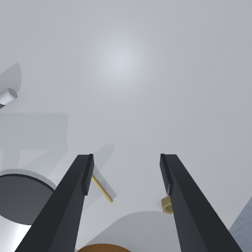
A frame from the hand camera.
(1) How far would I have to move to get from the spot at pixel x=88, y=83 to the nut @ x=166, y=203 in a straight line?
Solution: 16.8cm
(2) the depth at the coaster @ x=18, y=197?
Solution: 22.9cm
(3) please estimate depth for the nut @ x=166, y=203
Solution: 22.3cm
(4) Estimate depth: the spot at pixel x=8, y=60.
Solution: 15.2cm
